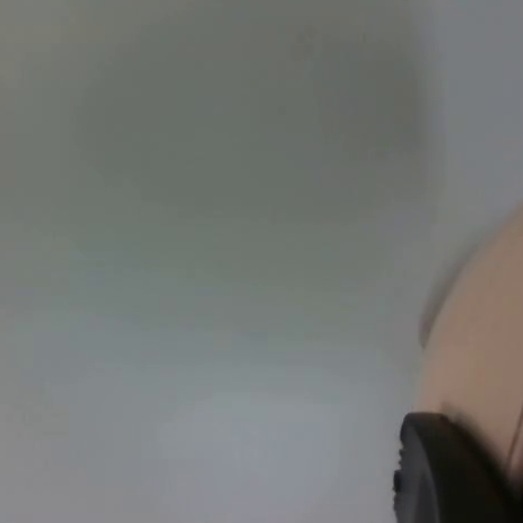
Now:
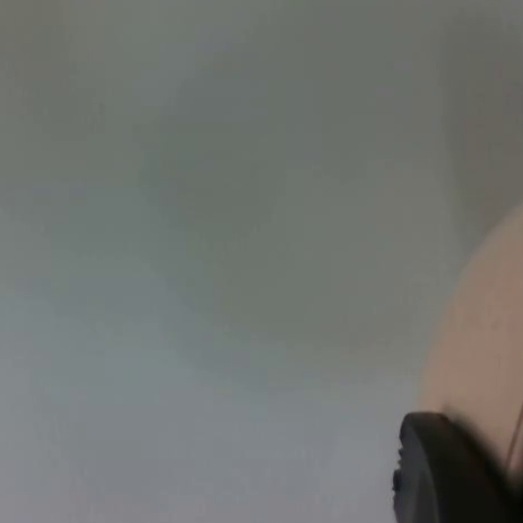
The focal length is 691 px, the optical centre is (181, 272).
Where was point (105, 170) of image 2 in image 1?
out of view
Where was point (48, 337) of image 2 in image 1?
out of view
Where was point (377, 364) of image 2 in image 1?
out of view
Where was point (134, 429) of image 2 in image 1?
out of view
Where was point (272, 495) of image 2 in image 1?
out of view
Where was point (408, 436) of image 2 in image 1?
on the gripper
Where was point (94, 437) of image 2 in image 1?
out of view
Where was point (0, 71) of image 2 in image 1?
out of view
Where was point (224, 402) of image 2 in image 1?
out of view
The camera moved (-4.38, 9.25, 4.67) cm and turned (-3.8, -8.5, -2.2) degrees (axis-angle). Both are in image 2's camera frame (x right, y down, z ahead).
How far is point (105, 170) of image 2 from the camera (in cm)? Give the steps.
Same point in image 1: out of view, so can't triangulate
Depth ≈ 23.8 cm
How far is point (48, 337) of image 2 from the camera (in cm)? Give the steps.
Same point in image 1: out of view, so can't triangulate
Depth ≈ 24.9 cm
